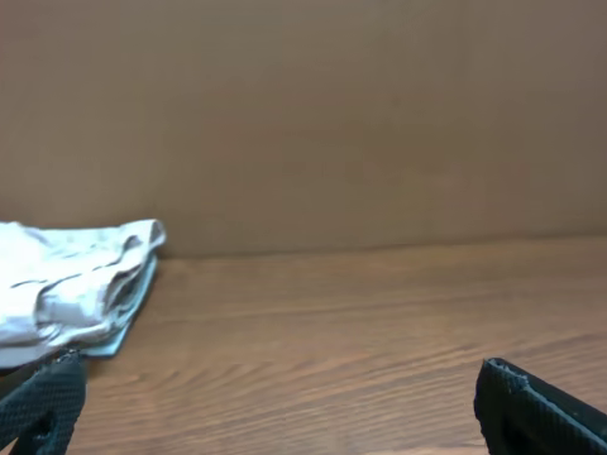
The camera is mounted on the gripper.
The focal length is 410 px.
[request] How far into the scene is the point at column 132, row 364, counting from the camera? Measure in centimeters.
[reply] The point at column 132, row 364 lies at roughly 43.1 centimetres from the camera.
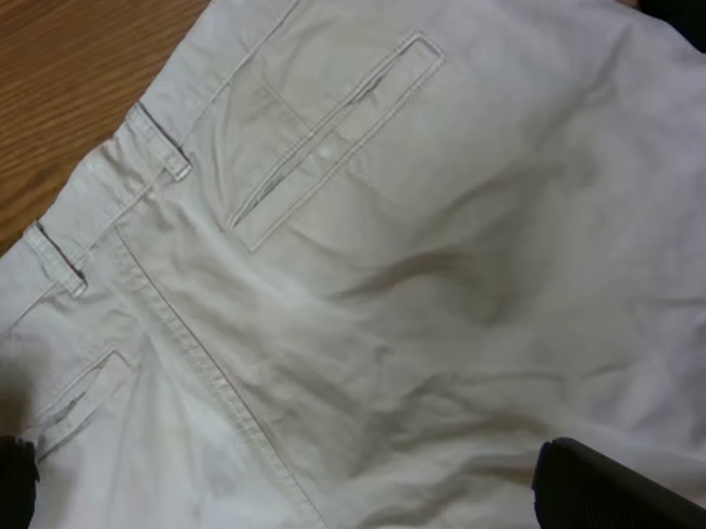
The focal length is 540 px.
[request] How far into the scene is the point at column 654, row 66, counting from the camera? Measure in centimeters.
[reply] The point at column 654, row 66 lies at roughly 25.7 centimetres from the camera.
